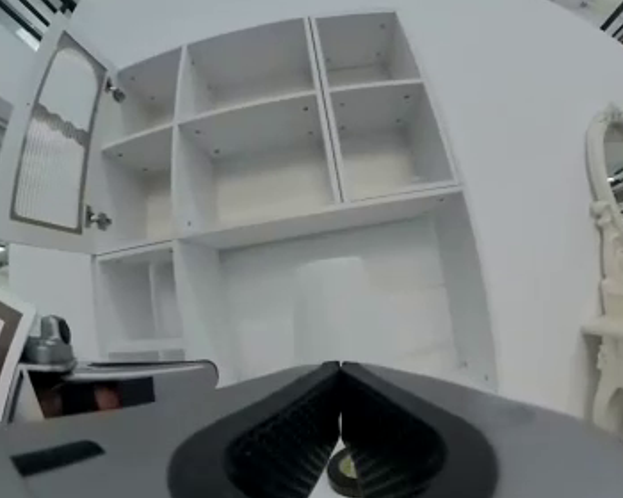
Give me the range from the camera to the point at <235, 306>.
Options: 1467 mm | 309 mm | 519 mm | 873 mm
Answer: 873 mm
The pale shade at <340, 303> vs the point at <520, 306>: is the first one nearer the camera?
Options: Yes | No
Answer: Yes
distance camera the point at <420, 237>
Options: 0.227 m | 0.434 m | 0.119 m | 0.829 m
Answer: 0.829 m
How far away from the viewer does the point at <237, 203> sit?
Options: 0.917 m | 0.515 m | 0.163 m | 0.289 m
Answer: 0.917 m
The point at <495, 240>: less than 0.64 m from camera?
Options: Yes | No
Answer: No
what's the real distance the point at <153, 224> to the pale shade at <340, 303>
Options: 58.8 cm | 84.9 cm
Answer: 84.9 cm
